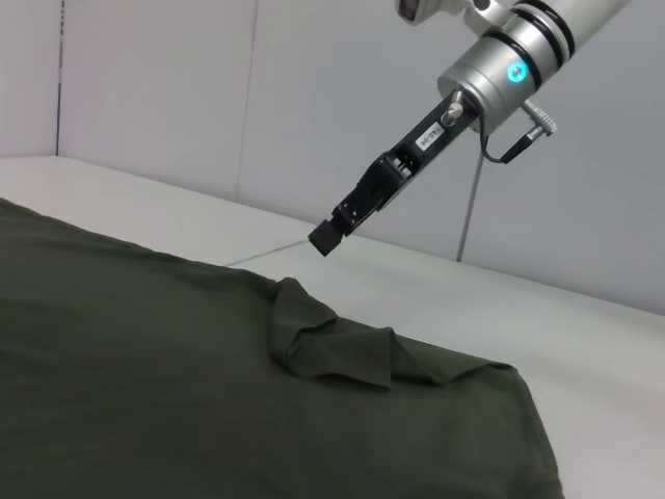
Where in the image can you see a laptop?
Not in frame

Check whether the camera can see a pale wall.
Yes

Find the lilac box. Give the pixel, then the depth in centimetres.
Not in the image

